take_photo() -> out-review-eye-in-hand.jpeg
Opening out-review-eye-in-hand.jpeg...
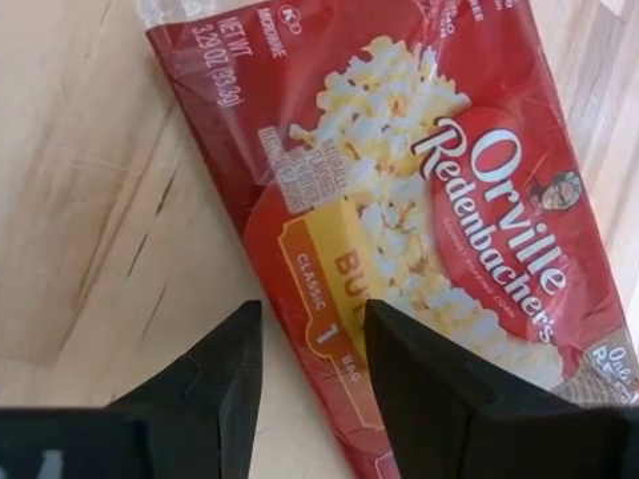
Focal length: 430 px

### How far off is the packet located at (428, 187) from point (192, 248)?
6.4 centimeters.

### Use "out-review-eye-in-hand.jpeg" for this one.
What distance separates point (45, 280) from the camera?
9.5 centimeters.

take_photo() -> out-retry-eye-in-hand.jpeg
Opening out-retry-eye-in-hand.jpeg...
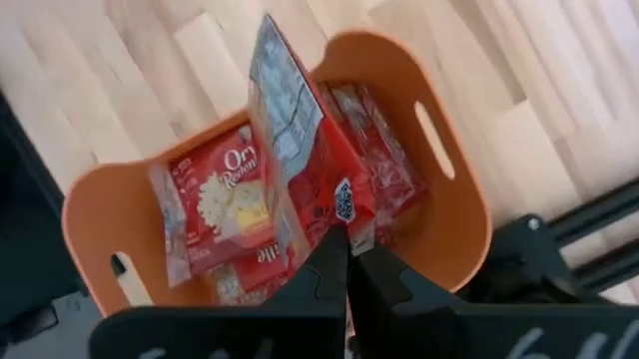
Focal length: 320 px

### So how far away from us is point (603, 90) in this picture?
31.6 centimeters.

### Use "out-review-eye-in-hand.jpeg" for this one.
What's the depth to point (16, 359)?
9.3 centimeters.

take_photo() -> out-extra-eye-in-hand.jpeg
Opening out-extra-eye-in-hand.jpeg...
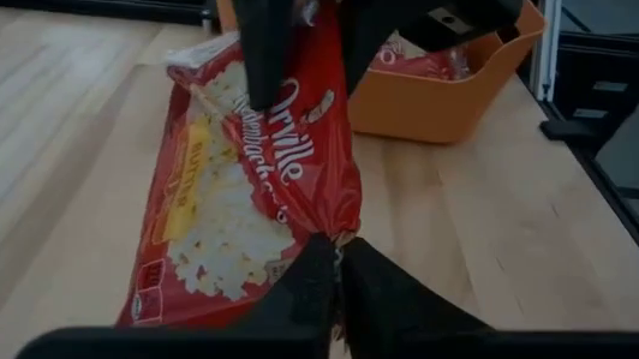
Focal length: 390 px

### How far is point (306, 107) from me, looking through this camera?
12.6 centimeters.

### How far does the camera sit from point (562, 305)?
26.3 centimeters.

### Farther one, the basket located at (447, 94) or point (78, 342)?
The basket located at (447, 94).

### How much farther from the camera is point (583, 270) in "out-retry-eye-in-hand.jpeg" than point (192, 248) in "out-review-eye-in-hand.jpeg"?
20.2 centimeters.

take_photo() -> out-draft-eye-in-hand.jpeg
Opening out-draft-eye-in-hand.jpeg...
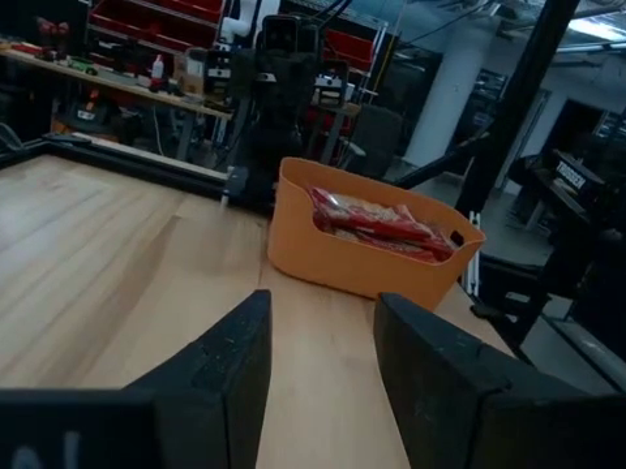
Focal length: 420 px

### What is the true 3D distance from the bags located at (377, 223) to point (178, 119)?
301.6 centimeters.

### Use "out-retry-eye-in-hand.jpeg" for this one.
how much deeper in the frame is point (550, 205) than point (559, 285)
13.2 centimeters.

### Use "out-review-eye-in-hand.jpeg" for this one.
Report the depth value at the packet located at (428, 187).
11.6 centimeters.

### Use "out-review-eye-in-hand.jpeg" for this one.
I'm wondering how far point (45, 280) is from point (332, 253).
6.9 centimeters.

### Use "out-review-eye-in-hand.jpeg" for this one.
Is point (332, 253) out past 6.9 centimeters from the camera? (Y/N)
Y.

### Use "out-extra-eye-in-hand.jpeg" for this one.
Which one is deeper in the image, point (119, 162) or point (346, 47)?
Point (119, 162).

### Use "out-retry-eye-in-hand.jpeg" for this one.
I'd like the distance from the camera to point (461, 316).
3.7 centimeters.

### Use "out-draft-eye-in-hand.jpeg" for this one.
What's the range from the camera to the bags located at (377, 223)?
54.6 centimeters.

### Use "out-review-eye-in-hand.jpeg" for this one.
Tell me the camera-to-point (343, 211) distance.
10.7 centimeters.

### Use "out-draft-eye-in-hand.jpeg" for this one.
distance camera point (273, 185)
72.0 centimeters.

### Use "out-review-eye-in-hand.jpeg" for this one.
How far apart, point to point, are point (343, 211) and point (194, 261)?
4.1 centimeters.

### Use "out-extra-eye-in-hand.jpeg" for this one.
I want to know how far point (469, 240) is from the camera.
29.6 centimeters.

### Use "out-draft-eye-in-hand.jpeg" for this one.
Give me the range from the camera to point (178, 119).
320.3 centimeters.

